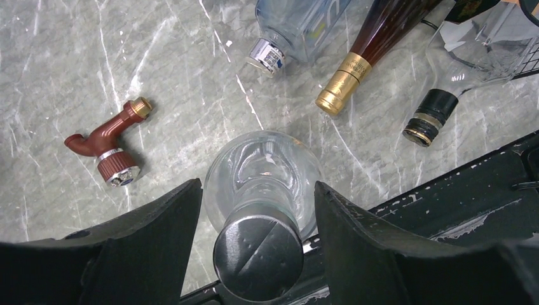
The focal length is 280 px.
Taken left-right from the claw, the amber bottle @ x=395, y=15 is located 130 mm to the right.
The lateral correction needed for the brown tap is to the left.
